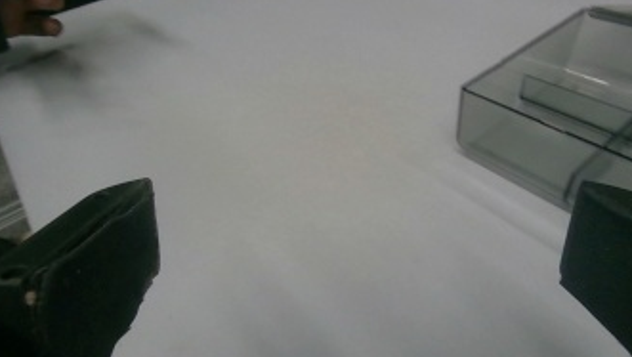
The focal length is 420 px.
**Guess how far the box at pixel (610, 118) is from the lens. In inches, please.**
8.5 in

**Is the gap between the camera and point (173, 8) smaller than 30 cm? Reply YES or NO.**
NO

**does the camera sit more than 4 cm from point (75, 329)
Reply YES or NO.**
YES

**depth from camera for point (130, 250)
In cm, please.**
7.6 cm

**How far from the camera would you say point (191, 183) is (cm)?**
24.6 cm

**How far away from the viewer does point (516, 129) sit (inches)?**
7.5 in

